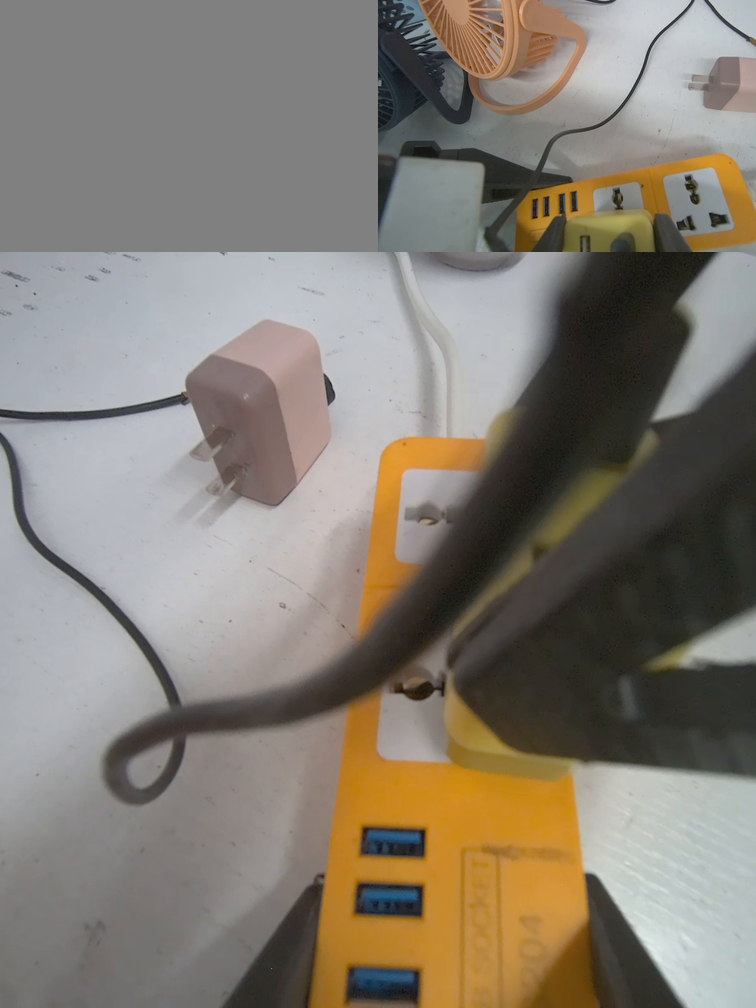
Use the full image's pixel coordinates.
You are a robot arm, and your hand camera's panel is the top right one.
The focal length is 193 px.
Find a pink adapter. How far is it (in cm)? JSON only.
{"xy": [751, 85], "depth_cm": 14.3}
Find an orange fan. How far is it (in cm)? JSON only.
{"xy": [466, 5], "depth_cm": 15.3}
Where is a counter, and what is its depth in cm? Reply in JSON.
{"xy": [637, 122], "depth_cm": 18.0}
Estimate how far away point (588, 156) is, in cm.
17.8
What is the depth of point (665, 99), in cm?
18.2
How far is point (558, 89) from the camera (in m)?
0.206
